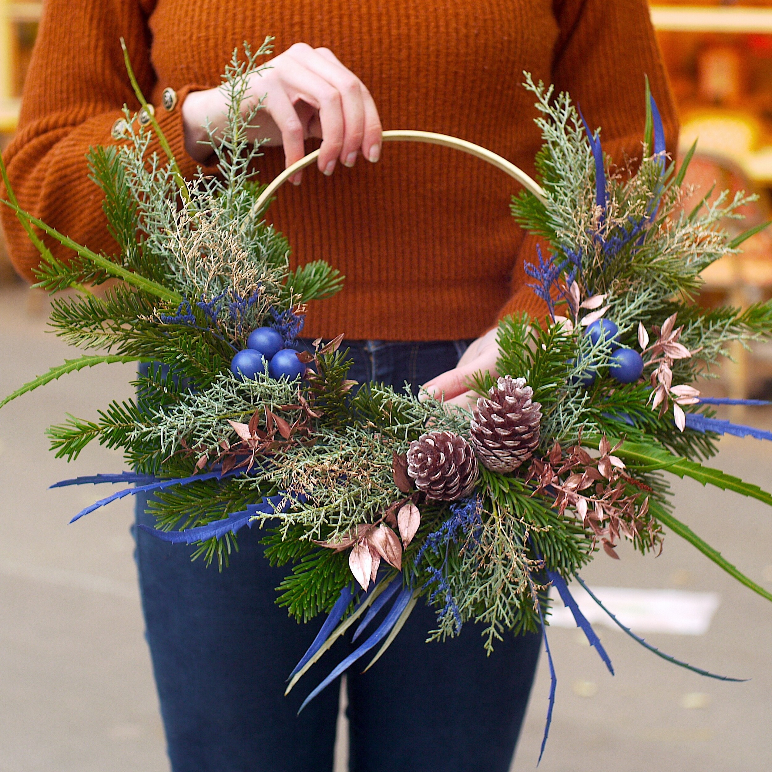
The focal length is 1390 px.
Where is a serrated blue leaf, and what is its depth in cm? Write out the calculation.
Position in the image: (152, 488)
Endpoints: (70, 521), (240, 470)
Size in pixels = √((240 - 70)² + (521 - 470)²) = 177 px
Physical size ≈ 12.1 cm
Distance from the camera = focal length · physical size / size in pixels = 1390 · 12.1 / 177 = 95.0 cm
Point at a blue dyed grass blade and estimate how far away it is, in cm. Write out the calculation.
Position in the image: (654, 648)
Endpoints: (573, 575), (742, 681)
Size in pixels = √((742 - 573)² + (681 - 575)²) = 199 px
Physical size ≈ 14.1 cm
Distance from the camera = focal length · physical size / size in pixels = 1390 · 14.1 / 199 = 98.5 cm
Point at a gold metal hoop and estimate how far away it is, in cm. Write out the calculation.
Position in the image: (414, 138)
Endpoints: (270, 182), (534, 180)
Size in pixels = √((534 - 270)² + (182 - 180)²) = 264 px
Physical size ≈ 19.6 cm
Distance from the camera = focal length · physical size / size in pixels = 1390 · 19.6 / 264 = 103.2 cm
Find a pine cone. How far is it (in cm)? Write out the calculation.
Position in the image: (505, 425)
Endpoints: (497, 471), (515, 378)
Size in pixels = √((515 - 497)² + (471 - 378)²) = 95 px
Physical size ≈ 6.4 cm
Distance from the camera = focal length · physical size / size in pixels = 1390 · 6.4 / 95 = 93.6 cm
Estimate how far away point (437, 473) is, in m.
0.920
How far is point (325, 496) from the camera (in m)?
0.935
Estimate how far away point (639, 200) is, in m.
0.996
